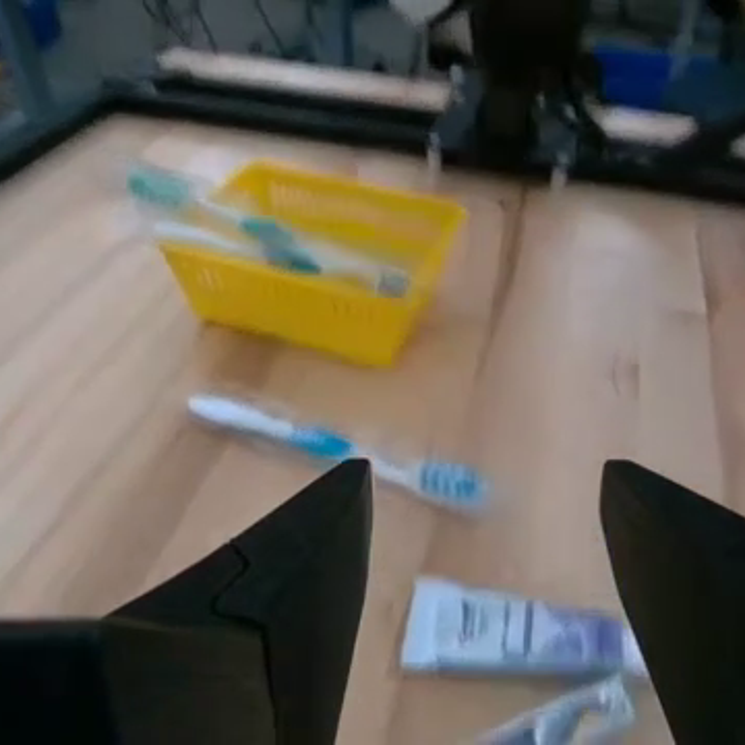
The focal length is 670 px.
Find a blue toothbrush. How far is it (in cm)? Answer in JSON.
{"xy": [450, 485], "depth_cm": 30.3}
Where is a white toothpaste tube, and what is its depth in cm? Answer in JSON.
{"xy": [481, 632], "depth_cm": 25.6}
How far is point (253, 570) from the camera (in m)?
0.070
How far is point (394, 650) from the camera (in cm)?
25.7
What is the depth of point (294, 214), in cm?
44.1
